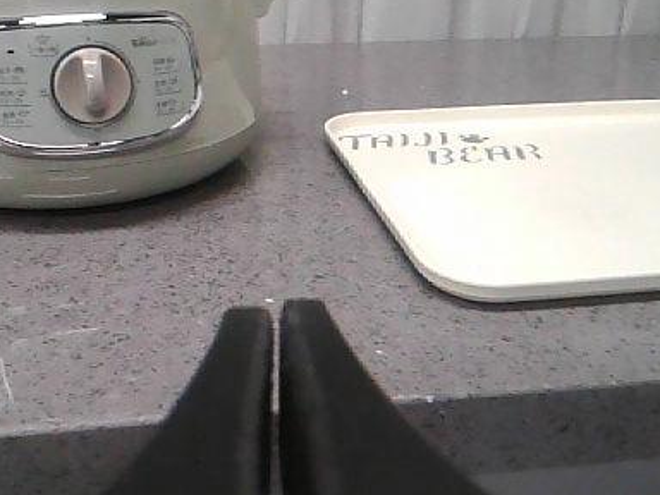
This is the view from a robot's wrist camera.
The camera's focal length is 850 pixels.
Question: Depth of the spot at pixel <69, 186> from the viewer, in millimeters? Digits only.
Answer: 447

Question: Given the spot at pixel <611, 133> and the spot at pixel <255, 263>, return the one closer to the camera.
Answer: spot at pixel <255, 263>

Question: Depth estimate for the spot at pixel <329, 458>, please. Use millimeters. Digits only.
Answer: 81

Question: In this photo, does the spot at pixel <124, 421> lie less than 770 mm from the point the shot was taken from? Reply YES or NO.
Answer: YES

Question: How much is the distance from the spot at pixel <255, 263> to the spot at pixel <611, 133>, in millimeters? Digits only.
Answer: 326

Question: Compute the norm of the vector from the spot at pixel <117, 164> to the spot at pixel <124, 421>. Use millimeters. Digits only.
Answer: 170

Question: Distance of the spot at pixel <499, 494> from the lens, in millimeters? Digits only.
Answer: 375

